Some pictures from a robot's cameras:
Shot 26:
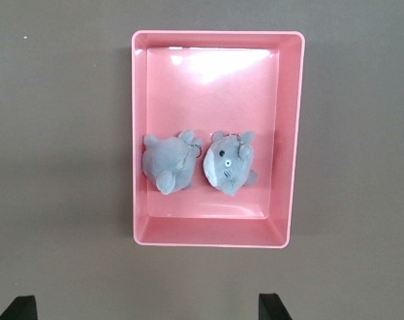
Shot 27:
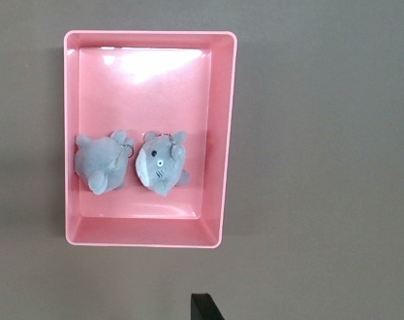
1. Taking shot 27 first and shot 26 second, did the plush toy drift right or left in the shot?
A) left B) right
B
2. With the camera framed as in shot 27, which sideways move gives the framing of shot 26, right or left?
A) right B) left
B
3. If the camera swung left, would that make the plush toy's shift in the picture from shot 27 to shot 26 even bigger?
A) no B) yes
B
